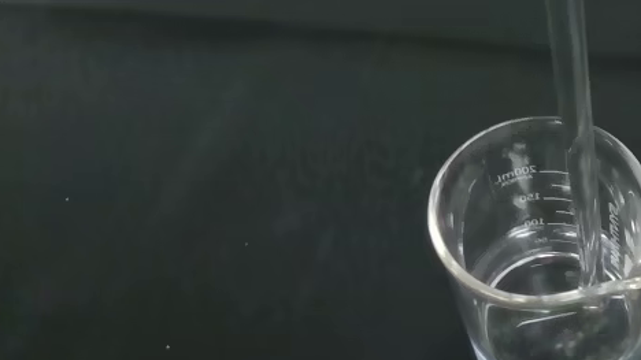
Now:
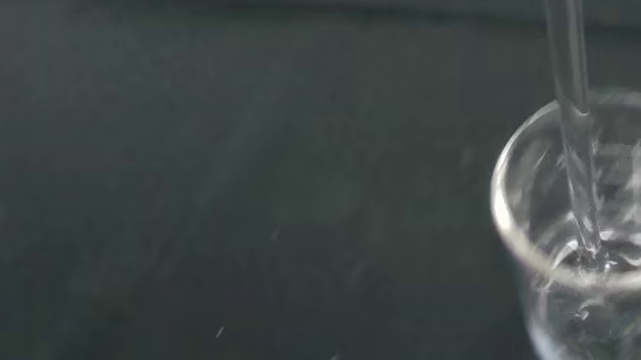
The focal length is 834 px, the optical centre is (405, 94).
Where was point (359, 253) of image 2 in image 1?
[311, 273]
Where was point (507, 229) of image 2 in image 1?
[441, 251]
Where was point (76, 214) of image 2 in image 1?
[30, 234]
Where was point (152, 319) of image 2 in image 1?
[104, 340]
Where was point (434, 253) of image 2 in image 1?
[385, 272]
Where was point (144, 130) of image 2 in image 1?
[101, 150]
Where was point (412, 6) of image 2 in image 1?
[369, 27]
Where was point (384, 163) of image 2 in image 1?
[337, 183]
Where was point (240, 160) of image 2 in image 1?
[195, 180]
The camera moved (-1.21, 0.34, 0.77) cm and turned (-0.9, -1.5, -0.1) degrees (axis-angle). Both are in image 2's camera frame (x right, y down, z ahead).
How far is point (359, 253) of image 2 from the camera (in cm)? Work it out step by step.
In image 1: (311, 273)
Lens distortion: small
Corrected for the turn = (311, 273) rotated by (0.9, 1.5, 0.1) degrees = (333, 259)
Disparity in x = 333 - 359 = -26 px
Pixels from centre = 333 - 405 = -72 px
Depth = (focal length · move right - pixels from centre · move ahead) / disparity = (834 · (-1.21) - (-72) · 0.77) / (-26) = (-1009.14 - (-55.44)) / (-26) = -953.7 / (-26) = 36.7 cm
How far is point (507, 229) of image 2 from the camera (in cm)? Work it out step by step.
In image 1: (441, 251)
Lens distortion: small
Corrected for the turn = (441, 251) rotated by (0.9, 1.5, 0.1) degrees = (463, 238)
Disparity in x = 463 - 507 = -44 px
Pixels from centre = 463 - 405 = 58 px
Depth = (focal length · move right - pixels from centre · move ahead) / disparity = (834 · (-1.21) - 58 · 0.77) / (-44) = (-1009.14 - 44.66) / (-44) = -1053.8 / (-44) = 23.9 cm
